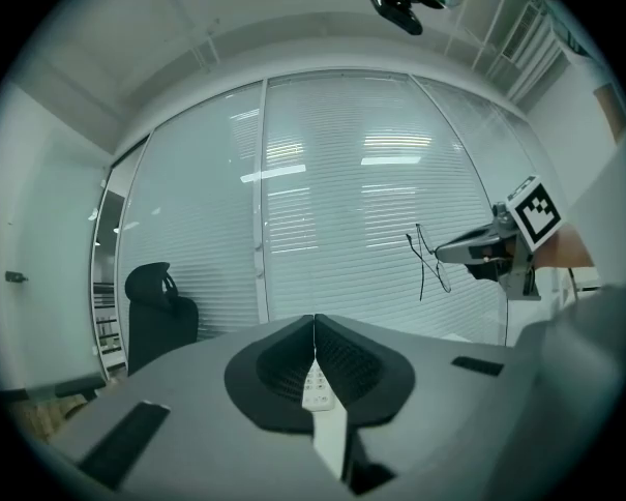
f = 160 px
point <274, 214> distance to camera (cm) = 58.4
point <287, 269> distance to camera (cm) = 55.0
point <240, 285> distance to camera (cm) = 54.8
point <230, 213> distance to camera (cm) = 59.5
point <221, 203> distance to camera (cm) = 60.7
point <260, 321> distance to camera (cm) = 51.5
